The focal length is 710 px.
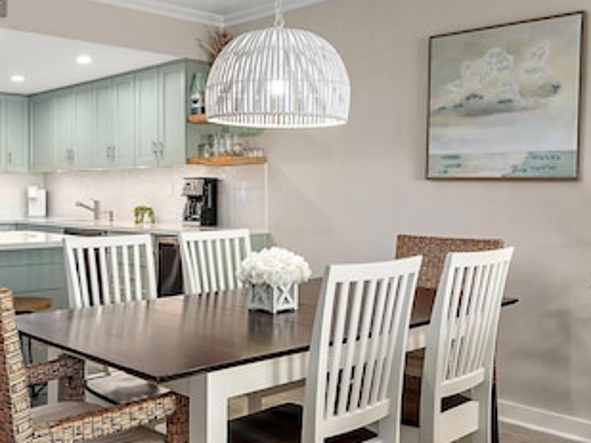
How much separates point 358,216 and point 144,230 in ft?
5.57

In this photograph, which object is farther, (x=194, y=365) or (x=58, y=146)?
(x=58, y=146)

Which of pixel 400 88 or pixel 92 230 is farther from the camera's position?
pixel 92 230

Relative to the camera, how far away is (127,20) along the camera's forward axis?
4.64 meters

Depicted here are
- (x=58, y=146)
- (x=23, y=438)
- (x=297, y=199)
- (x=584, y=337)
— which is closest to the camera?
(x=23, y=438)

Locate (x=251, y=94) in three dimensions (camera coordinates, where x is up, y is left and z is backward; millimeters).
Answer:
(454, 162, -2552)

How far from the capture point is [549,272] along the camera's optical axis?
379 cm

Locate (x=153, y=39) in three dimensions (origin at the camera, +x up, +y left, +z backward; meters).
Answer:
(1.26, 0.98, -4.83)

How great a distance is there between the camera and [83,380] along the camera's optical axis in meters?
2.38

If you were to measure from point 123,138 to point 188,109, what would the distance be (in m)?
0.82

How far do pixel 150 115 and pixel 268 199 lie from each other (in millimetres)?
1192

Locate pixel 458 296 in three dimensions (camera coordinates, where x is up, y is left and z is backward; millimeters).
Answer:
(-234, -491, -2335)

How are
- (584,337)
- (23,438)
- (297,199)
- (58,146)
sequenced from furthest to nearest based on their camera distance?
(58,146), (297,199), (584,337), (23,438)

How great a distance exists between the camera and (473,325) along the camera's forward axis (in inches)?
98.0

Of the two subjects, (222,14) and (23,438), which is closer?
(23,438)

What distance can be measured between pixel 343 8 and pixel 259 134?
105cm

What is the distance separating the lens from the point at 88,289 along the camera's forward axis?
295 cm

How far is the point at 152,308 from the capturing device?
101 inches

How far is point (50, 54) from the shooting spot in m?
4.73

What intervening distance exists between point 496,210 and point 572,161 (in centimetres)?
45

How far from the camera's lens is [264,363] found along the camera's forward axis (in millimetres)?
1975

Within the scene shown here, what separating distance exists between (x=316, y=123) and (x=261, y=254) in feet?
1.90

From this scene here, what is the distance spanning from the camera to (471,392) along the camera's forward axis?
9.97 ft
